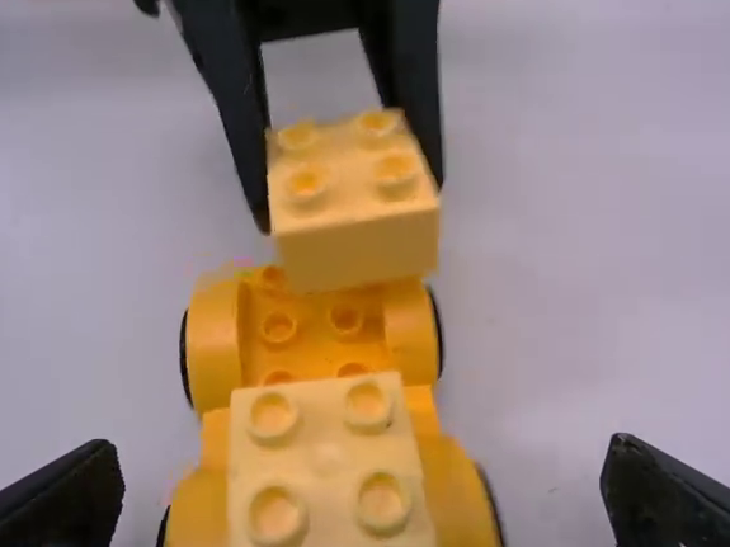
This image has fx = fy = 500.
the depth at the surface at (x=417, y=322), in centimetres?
Roughly 11.5 cm

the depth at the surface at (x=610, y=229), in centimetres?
Roughly 18.0 cm

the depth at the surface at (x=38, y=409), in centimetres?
Roughly 13.1 cm

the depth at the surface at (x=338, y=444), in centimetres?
Roughly 8.4 cm

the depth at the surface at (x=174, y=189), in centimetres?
Roughly 19.2 cm

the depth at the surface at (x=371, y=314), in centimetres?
Roughly 12.2 cm

